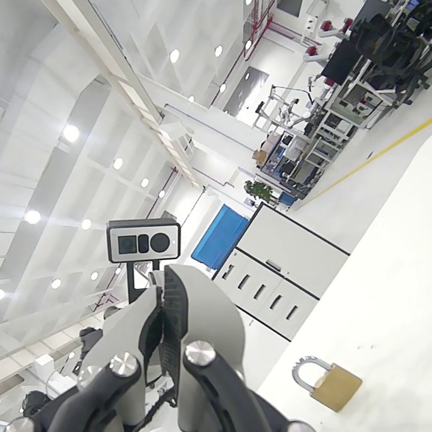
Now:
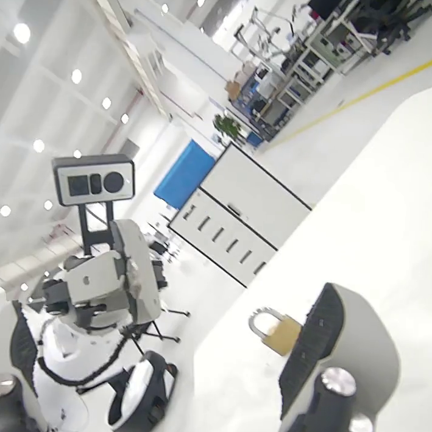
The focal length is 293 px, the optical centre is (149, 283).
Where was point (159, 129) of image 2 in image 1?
[194, 199]
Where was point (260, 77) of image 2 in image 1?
[285, 143]
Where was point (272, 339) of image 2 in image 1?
[321, 392]
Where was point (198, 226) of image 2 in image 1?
[238, 284]
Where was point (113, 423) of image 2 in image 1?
out of view
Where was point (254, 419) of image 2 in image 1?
out of view
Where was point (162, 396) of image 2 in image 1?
out of view
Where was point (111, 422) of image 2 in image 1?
out of view
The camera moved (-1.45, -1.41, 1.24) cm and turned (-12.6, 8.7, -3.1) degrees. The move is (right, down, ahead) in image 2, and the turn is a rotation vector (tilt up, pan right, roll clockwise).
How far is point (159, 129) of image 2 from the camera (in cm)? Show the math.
Same point in image 1: (194, 199)
Lens distortion: small
Corrected for the turn = (194, 199) rotated by (12.6, -8.7, 3.1) degrees = (158, 127)
Disparity in y = 127 - 129 = -2 px, too small to triangulate
Estimated depth ~ 712.4 cm
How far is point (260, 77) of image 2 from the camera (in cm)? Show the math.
Same point in image 1: (285, 143)
Lens distortion: too large to triangulate
Estimated depth ~ 569.1 cm
